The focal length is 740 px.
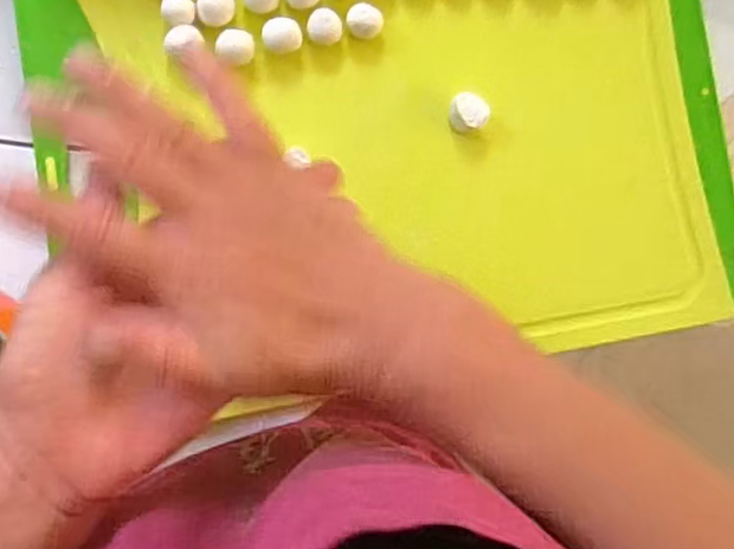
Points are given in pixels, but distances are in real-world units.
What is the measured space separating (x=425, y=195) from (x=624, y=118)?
14.2 cm

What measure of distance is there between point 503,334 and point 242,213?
10.5 centimetres

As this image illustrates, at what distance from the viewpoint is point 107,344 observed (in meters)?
0.245

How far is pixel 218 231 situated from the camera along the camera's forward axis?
25.9 cm

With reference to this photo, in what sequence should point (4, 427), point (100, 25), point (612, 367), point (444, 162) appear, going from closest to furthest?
1. point (4, 427)
2. point (100, 25)
3. point (444, 162)
4. point (612, 367)

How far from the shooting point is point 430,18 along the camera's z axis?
1.458ft

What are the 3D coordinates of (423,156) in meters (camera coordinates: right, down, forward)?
(0.034, -0.072, 0.446)

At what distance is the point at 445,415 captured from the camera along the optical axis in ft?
0.861

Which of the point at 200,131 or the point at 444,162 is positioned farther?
the point at 444,162

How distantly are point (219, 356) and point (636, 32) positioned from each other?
14.44 inches

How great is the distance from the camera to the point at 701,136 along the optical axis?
487mm

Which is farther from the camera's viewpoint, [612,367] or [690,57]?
[612,367]

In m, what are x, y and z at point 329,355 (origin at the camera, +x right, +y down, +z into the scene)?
(-0.013, 0.028, 0.260)

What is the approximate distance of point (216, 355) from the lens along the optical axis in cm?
25.3

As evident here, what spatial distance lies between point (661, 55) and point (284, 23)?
0.822ft

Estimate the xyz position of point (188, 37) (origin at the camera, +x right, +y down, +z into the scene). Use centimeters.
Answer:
(-10.1, -13.4, 40.0)

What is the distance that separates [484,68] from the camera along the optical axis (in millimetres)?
455

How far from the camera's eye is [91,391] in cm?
26.1

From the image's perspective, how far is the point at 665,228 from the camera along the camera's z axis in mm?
480

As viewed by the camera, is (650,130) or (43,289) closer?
(43,289)

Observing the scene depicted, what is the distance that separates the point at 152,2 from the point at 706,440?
1303 mm

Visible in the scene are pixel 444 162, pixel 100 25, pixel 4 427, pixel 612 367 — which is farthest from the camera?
pixel 612 367

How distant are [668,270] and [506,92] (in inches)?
6.03
